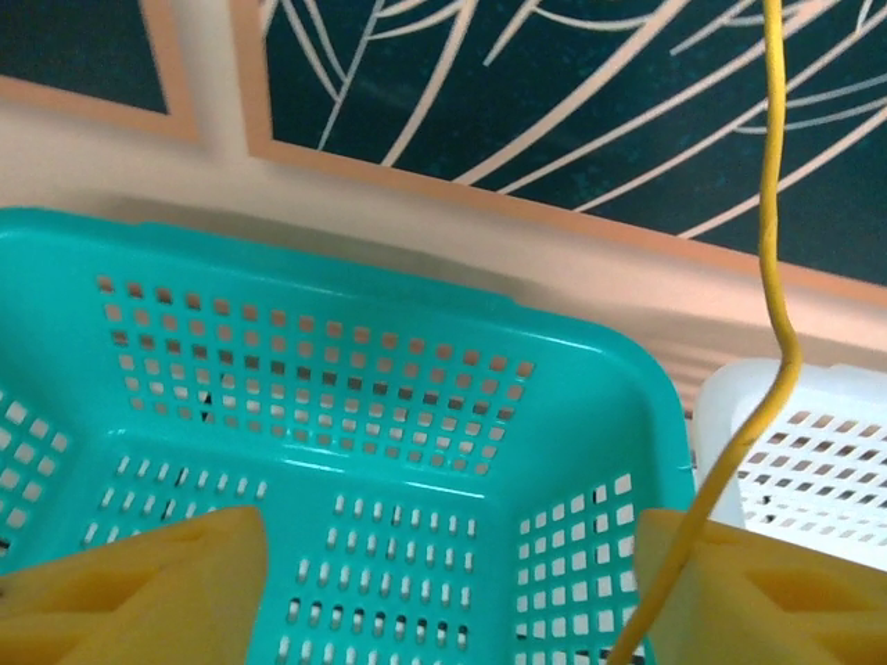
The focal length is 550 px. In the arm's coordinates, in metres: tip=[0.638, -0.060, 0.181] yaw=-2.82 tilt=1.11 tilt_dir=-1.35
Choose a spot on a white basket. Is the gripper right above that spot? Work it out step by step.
White basket: pixel (808, 488)
Spot straight below the gripper: (366, 650)
Gap right in the image ≈ 0.199 m
Gap up in the image ≈ 0.068 m
Image right, in the arm's axes = (cos(yaw), sin(yaw)) = (cos(-2.82), sin(-2.82)) = (-0.949, -0.316)
Image up, in the arm's axes = (-sin(yaw), cos(yaw)) = (0.316, -0.949)
Move = gap right × image right + gap up × image up = 0.199 × (-0.949, -0.316) + 0.068 × (0.316, -0.949) = (-0.167, -0.127) m
New position = tip + move = (0.638, -0.060) + (-0.167, -0.127) = (0.471, -0.187) m
Length of the move = √((-0.167)² + (-0.127)²) = 0.210 m
Lined up (within 0.02 m)? 0.210 ≥ 0.02, so no
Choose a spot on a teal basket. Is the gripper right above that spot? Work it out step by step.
Teal basket: pixel (451, 453)
Spot straight below the gripper: (366, 650)
Gap right in the image ≈ 0.029 m
Gap up in the image ≈ 0.078 m
Image right, in the arm's axes = (cos(yaw), sin(yaw)) = (cos(-2.82), sin(-2.82)) = (-0.949, -0.316)
Image up, in the arm's axes = (-sin(yaw), cos(yaw)) = (0.316, -0.949)
Move = gap right × image right + gap up × image up = 0.029 × (-0.949, -0.316) + 0.078 × (0.316, -0.949) = (-0.003, -0.083) m
New position = tip + move = (0.638, -0.060) + (-0.003, -0.083) = (0.635, -0.143) m
Length of the move = √((-0.003)² + (-0.083)²) = 0.083 m
Lined up (within 0.02 m)? 0.083 ≥ 0.02, so no
